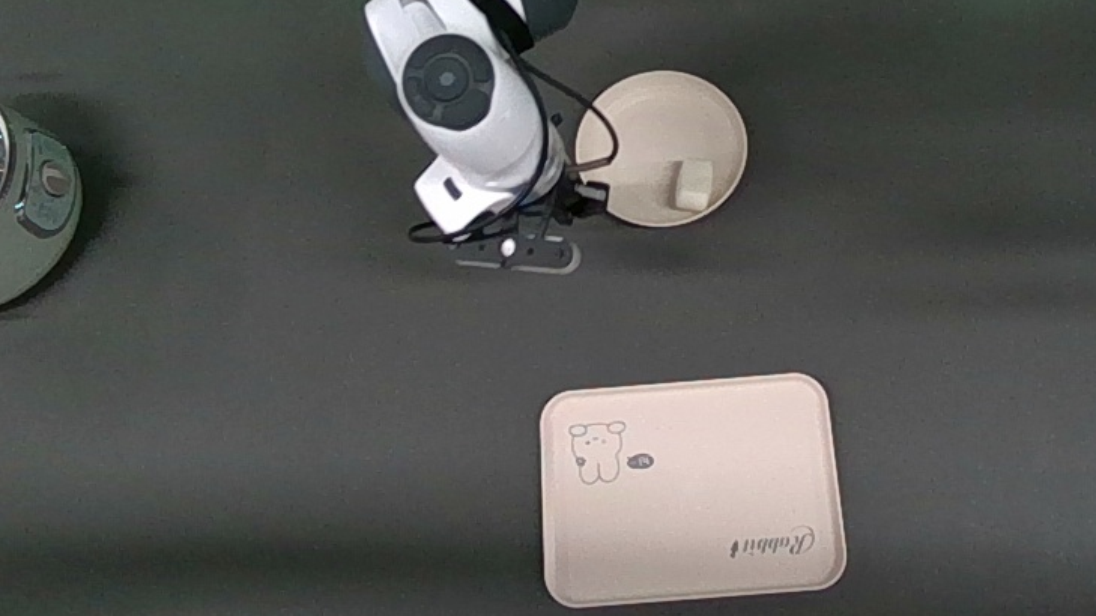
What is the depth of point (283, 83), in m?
1.21
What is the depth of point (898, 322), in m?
1.07
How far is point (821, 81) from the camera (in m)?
1.17
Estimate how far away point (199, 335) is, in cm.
109.6
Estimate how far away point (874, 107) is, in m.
1.16
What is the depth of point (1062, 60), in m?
1.17
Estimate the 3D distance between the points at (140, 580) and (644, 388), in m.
0.55
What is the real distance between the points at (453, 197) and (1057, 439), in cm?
66.1
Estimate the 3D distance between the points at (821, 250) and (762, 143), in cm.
14.6
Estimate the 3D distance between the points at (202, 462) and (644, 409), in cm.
47.5
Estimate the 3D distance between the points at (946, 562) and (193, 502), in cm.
78.2
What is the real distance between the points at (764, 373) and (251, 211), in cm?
62.3
